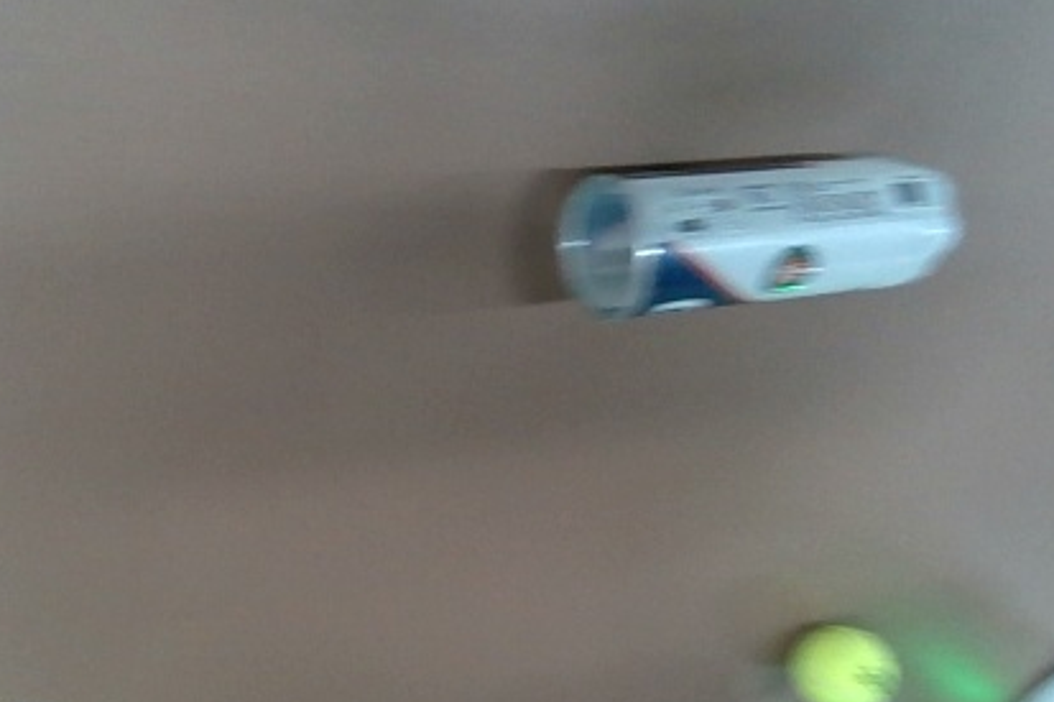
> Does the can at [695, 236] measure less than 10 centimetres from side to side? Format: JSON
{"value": true}
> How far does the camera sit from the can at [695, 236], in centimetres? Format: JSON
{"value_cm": 49}
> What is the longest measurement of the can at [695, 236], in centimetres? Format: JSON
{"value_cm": 23}
